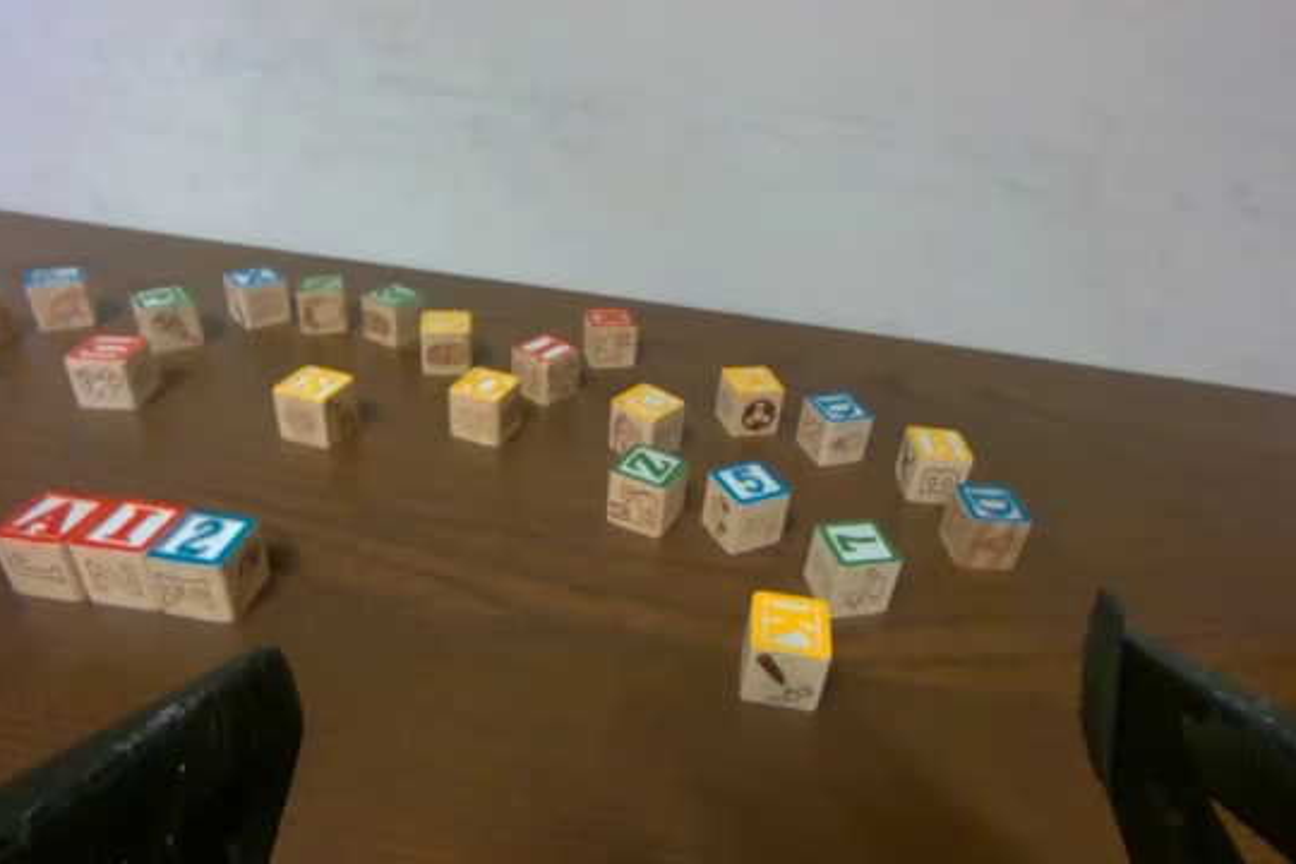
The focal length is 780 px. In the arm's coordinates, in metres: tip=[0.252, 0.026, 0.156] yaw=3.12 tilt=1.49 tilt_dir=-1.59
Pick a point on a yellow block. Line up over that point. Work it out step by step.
Yellow block: at (786, 639)
Spot straight below the gripper: below the picture
Gap right in the picture ≈ 0.051 m
Gap up in the picture ≈ 0.149 m
Picture right, in the arm's axes = (cos(yaw), sin(yaw)) = (cos(3.12), sin(3.12)) = (-1.000, 0.022)
Picture up, in the arm's axes = (-sin(yaw), cos(yaw)) = (-0.022, -1.000)
Move = gap right × picture right + gap up × picture up = 0.051 × (-1.000, 0.022) + 0.149 × (-0.022, -1.000) = (-0.054, -0.148) m
New position = tip + move = (0.252, 0.026) + (-0.054, -0.148) = (0.198, -0.122) m
Length of the move = √((-0.054)² + (-0.148)²) = 0.158 m
Lined up already (within 0.02 m)? 0.158 ≥ 0.02, so no
